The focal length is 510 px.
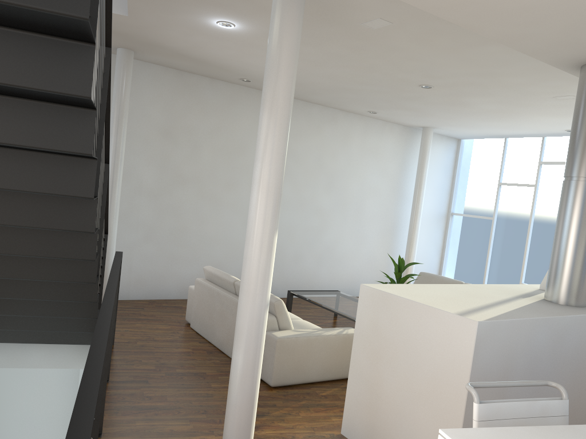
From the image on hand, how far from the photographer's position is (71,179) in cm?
201

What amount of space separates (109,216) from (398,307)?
10.4 ft

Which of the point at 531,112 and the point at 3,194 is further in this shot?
the point at 531,112

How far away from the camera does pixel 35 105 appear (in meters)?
1.73

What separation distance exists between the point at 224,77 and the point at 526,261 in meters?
4.51

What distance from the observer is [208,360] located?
3717 mm

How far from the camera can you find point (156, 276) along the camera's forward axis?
17.6 ft

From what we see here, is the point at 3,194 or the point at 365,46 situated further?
the point at 365,46

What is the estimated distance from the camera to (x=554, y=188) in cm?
643

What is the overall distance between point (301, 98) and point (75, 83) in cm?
457

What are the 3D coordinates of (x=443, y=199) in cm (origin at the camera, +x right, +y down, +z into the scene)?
(226, -51, 763)

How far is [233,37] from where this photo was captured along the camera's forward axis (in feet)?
12.6

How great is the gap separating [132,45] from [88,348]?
260 centimetres

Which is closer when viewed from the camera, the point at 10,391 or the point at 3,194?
the point at 3,194

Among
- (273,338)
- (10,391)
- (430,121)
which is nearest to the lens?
(273,338)

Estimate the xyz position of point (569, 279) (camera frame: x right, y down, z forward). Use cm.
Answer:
(155, 26, 285)

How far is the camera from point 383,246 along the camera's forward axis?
23.2 feet

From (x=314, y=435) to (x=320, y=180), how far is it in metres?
4.02

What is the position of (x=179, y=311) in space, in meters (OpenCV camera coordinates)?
(-1.11, 0.78, 5.00)

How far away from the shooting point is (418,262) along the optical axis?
7.51 m

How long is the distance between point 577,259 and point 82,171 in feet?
8.49

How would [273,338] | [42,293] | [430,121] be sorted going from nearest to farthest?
[42,293] → [273,338] → [430,121]

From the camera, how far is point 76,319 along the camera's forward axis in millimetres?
3465
